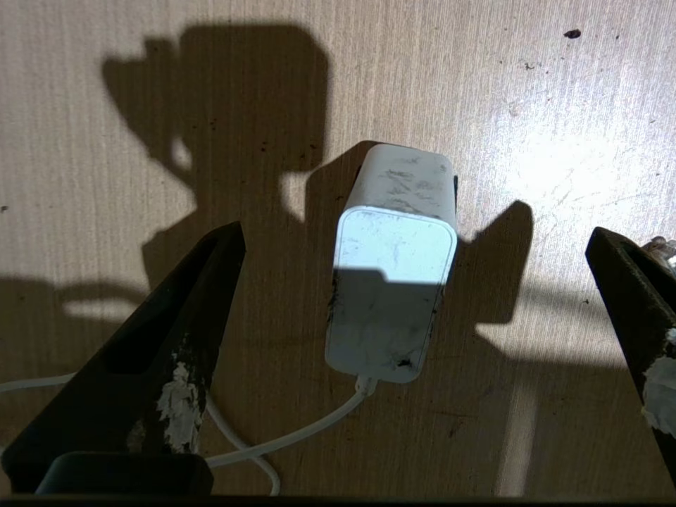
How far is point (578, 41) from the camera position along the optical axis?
13.9 centimetres

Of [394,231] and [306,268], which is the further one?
[306,268]

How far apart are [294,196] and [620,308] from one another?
0.109 meters

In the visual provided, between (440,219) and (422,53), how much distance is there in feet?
0.242

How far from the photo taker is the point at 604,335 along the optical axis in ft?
0.540

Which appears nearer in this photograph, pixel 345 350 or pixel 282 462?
pixel 345 350

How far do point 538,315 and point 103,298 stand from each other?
169mm

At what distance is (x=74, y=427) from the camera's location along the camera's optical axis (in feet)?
0.223

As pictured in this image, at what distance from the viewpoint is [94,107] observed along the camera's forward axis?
168 mm

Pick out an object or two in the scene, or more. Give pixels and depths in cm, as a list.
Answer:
- adapter (392, 281): 10.9 cm

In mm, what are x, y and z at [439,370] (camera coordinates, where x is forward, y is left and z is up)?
(180, -41, -46)

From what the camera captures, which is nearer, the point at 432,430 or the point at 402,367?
the point at 402,367

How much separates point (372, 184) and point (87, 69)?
0.116 metres

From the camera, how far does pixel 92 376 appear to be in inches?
3.01

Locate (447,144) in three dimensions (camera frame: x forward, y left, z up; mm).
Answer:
(154, -38, 37)

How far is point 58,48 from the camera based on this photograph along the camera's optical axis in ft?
0.539

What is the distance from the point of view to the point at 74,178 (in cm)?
17.7

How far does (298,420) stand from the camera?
193 mm
